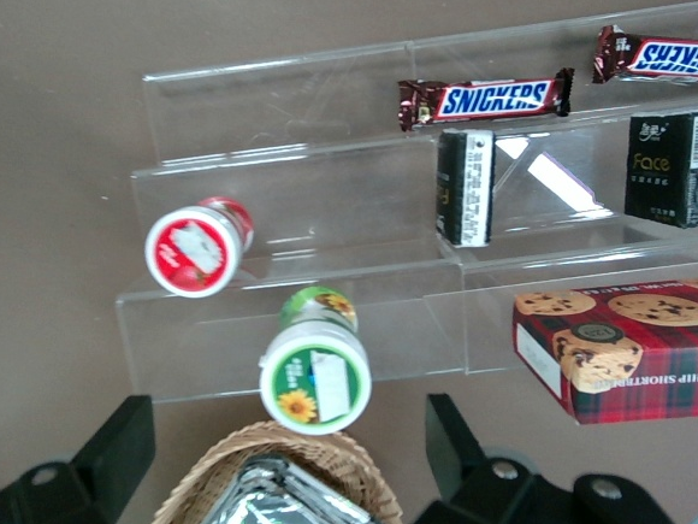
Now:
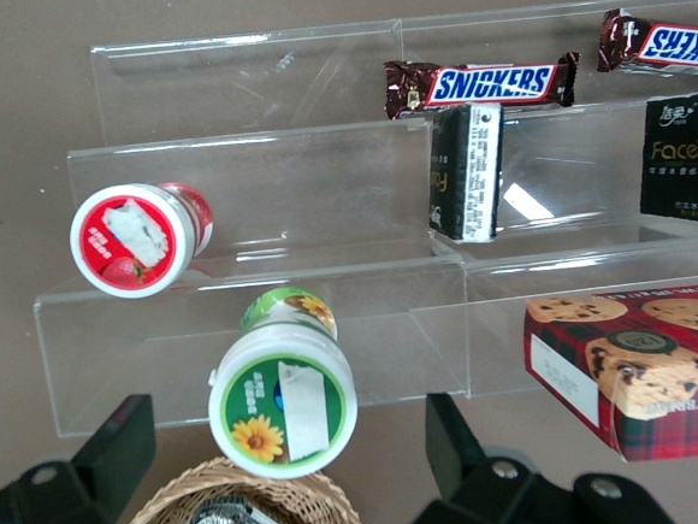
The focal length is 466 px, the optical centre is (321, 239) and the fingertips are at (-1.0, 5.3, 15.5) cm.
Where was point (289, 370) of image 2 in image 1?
[320, 356]
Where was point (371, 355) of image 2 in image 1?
[385, 340]
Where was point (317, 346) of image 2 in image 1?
[340, 338]
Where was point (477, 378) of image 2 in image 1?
[474, 358]
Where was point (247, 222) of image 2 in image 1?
[281, 227]
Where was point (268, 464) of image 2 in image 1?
[305, 424]
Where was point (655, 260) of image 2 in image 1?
[630, 258]
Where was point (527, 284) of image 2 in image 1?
[519, 279]
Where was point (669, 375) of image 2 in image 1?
[612, 359]
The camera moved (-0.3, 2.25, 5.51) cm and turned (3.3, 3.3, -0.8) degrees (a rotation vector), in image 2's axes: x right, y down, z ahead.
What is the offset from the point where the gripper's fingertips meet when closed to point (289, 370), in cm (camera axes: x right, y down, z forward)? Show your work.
Same point in image 1: (320, 356)
Lens distortion: small
Corrected for the turn = (320, 356) rotated by (-3.3, -3.3, 0.8) degrees = (291, 385)
Parallax in y = 385 - 370 = 15 px
Pixels from centre = 385 - 239 = 146 px
Depth = (focal length × move down - pixels from centre × move ahead) / parallax = (466 × 2.25 - 146 × 5.51) / 15 = (1048.5 - 804.46) / 15 = 244.04 / 15 = 16.3 cm
Right of the camera = (x - centre x) × depth / focal length = (289 - 321) × 16.3 / 466 = -1.1 cm
Down from the camera = (y - centre y) × depth / focal length = (370 - 239) × 16.3 / 466 = 4.6 cm
From the fingertips = (right, down, depth) - fingertips = (-1.1, 4.6, 16.3) - (-1.0, 5.3, 15.5) = (-0.1, -0.7, 0.8) cm
Would the fingertips close on that exact spot? maybe
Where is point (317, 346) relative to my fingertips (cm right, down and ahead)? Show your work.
Same point in image 1: (340, 338)
Lens distortion: small
Corrected for the turn = (340, 338) rotated by (-3.3, -3.3, 0.8) degrees = (312, 366)
Parallax in y = 366 - 346 = 20 px
Pixels from centre = 366 - 239 = 127 px
Depth = (focal length × move down - pixels from centre × move ahead) / parallax = (466 × 2.25 - 127 × 5.51) / 20 = (1048.5 - 699.77) / 20 = 348.73 / 20 = 17.4 cm
Right of the camera = (x - centre x) × depth / focal length = (317 - 321) × 17.4 / 466 = -0.1 cm
Down from the camera = (y - centre y) × depth / focal length = (346 - 239) × 17.4 / 466 = 4.0 cm
From the fingertips = (right, down, depth) - fingertips = (-0.1, 4.0, 17.4) - (-1.0, 5.3, 15.5) = (0.9, -1.3, 1.9) cm
Would the fingertips close on that exact spot? no
